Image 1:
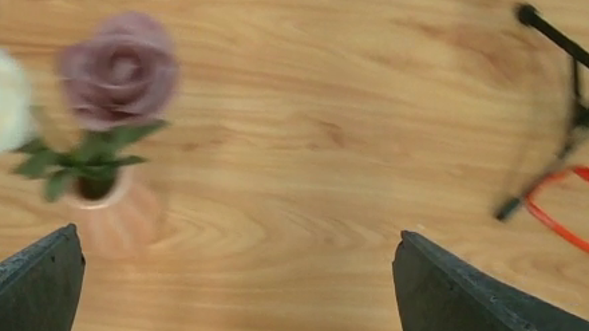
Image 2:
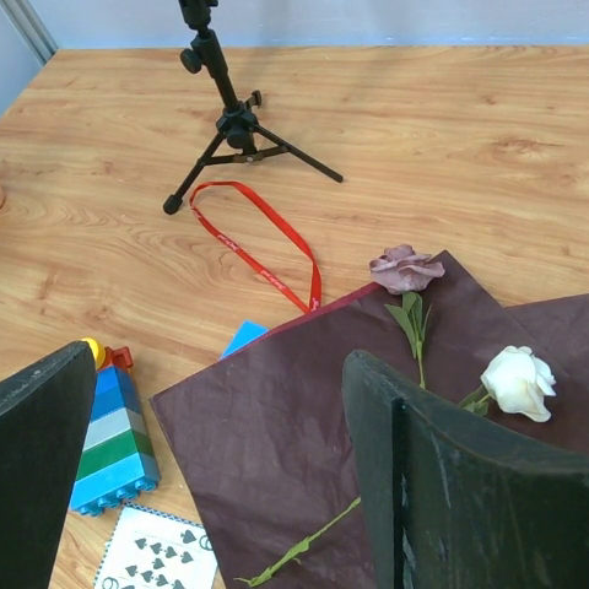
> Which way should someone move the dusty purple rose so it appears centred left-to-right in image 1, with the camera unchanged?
Right
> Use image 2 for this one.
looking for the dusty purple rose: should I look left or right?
Right
